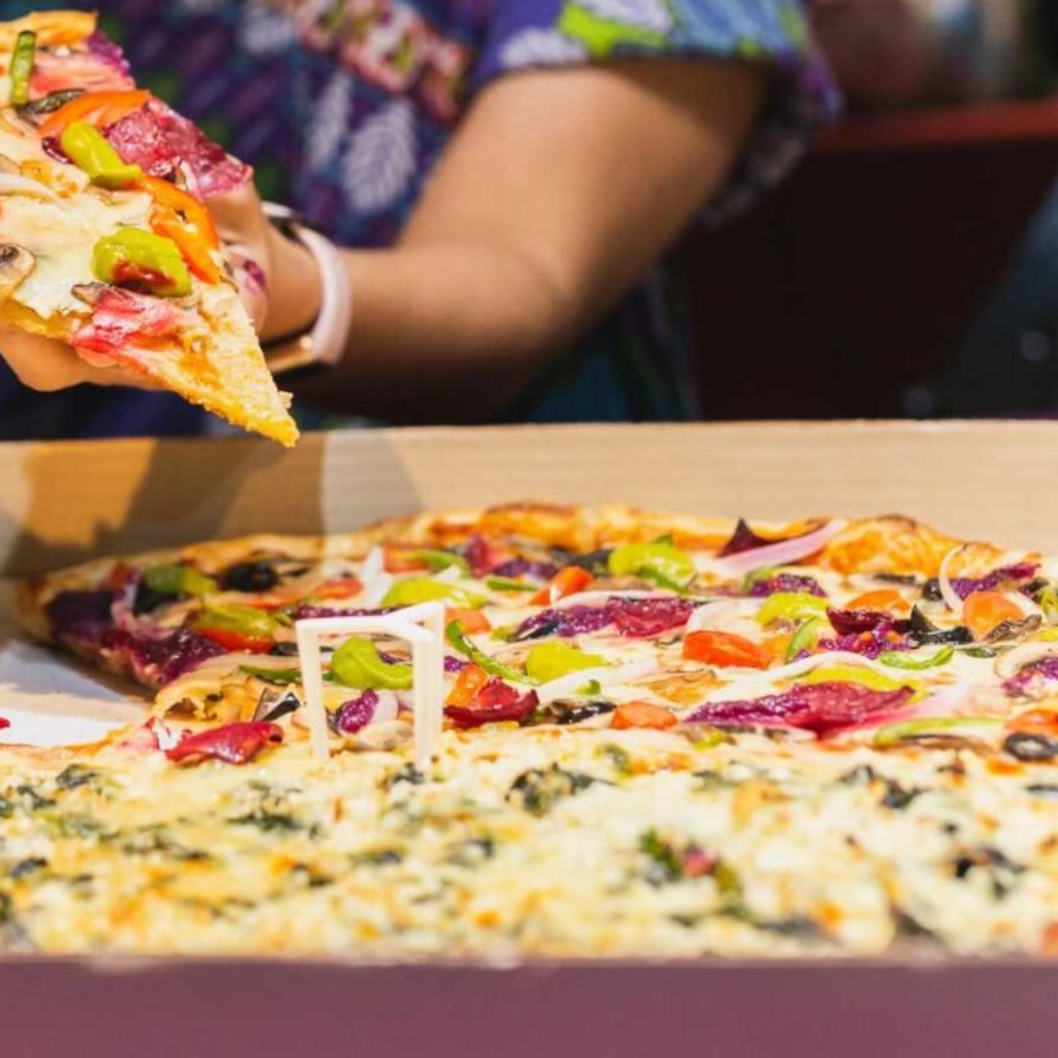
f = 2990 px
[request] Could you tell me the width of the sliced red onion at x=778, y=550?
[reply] 0.3 inches
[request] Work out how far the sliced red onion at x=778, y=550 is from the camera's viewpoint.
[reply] 40.1 inches
